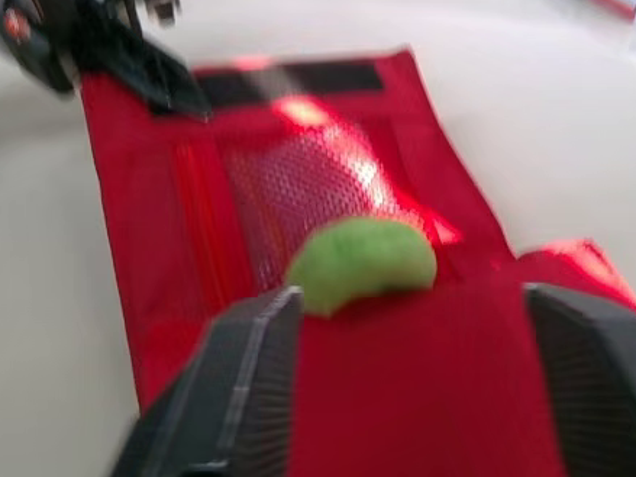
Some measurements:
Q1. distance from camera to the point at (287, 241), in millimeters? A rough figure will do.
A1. Maybe 266 millimeters.

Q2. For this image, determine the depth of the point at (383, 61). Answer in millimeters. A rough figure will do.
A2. I'd estimate 362 millimeters.

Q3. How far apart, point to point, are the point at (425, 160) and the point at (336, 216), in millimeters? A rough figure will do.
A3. Around 71 millimeters.

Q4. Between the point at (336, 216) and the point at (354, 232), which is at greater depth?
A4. I'd go with the point at (336, 216).

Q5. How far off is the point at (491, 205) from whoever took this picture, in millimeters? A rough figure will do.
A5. Maybe 309 millimeters.

